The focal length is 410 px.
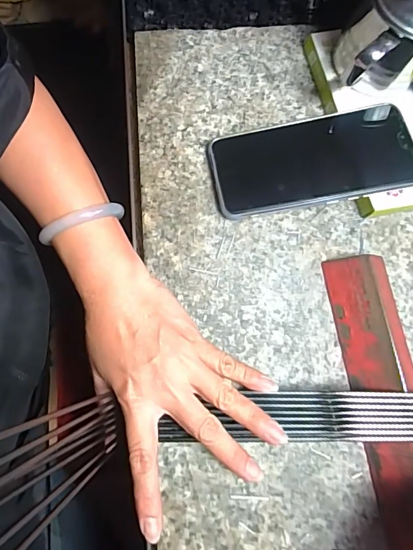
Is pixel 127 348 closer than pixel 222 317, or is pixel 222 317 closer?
pixel 127 348

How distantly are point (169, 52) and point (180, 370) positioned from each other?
0.948 ft

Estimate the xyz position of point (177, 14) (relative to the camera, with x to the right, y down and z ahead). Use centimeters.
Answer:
(-2.9, -27.3, 38.3)

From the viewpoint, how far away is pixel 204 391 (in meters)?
0.31

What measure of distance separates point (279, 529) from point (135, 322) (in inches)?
6.74

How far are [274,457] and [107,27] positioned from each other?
1.12m

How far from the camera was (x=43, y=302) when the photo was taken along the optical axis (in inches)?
15.00

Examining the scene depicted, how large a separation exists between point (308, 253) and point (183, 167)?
0.13 meters

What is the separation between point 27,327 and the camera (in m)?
0.36

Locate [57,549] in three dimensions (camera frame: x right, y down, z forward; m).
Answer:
(-0.168, 0.289, 0.478)

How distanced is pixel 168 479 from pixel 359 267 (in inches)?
8.28

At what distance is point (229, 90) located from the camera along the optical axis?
1.210 feet

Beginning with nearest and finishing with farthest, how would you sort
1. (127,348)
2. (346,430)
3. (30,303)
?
(127,348)
(346,430)
(30,303)

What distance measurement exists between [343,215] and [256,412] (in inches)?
6.94

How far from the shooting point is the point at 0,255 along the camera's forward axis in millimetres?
307

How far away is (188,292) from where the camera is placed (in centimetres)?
33.8

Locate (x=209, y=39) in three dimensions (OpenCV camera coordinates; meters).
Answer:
(0.003, -0.234, 0.372)

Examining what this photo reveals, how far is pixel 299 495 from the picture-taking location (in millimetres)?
335

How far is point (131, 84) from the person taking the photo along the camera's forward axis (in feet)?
1.23

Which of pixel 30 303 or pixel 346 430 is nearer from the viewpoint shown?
pixel 346 430

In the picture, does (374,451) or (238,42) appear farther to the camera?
(238,42)

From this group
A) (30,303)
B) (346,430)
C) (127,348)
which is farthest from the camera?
(30,303)

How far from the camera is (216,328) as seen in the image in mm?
339
